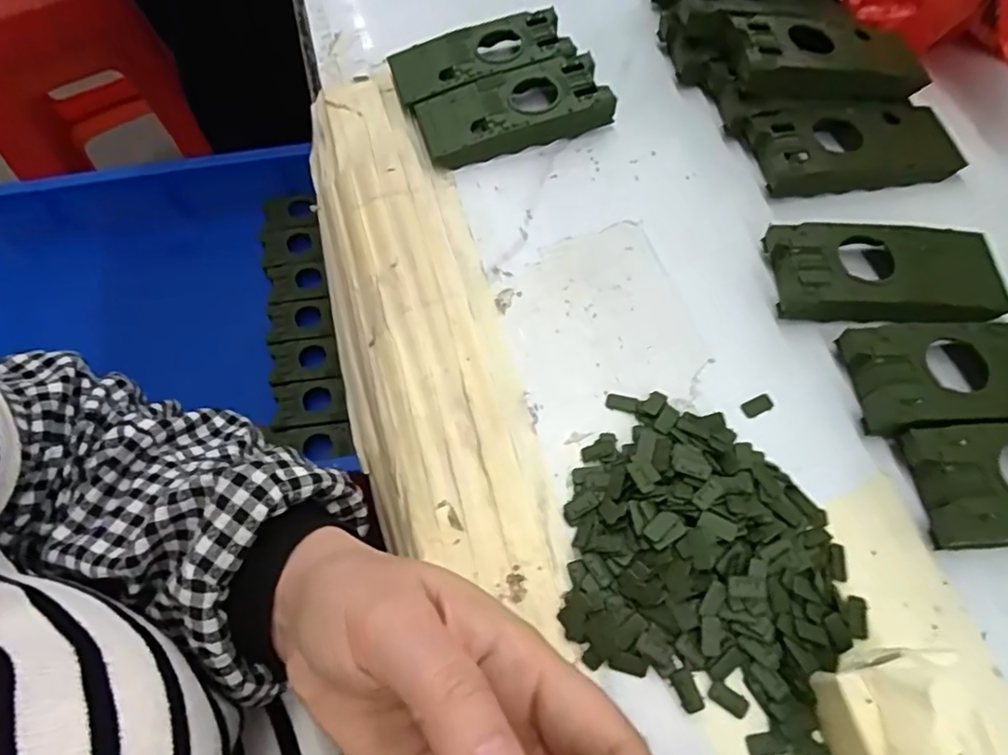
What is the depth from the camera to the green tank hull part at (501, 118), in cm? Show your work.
Edges: (422, 137), (608, 87)
Actual span parallel to the image plane ≈ 10.9 cm
Span in pixels = sqrt((608 - 422)^2 + (137 - 87)^2) = 193 px
Focal length ≈ 620 px
Depth = focal length * actual span / span in pixels = 620 * 10.9 / 193 = 35.0 cm
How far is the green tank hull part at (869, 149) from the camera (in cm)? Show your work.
Edges: (752, 155), (948, 135)
Actual span parallel to the image plane ≈ 10.4 cm
Span in pixels = sqrt((948 - 752)^2 + (155 - 135)^2) = 197 px
Depth = focal length * actual span / span in pixels = 620 * 10.4 / 197 = 32.7 cm
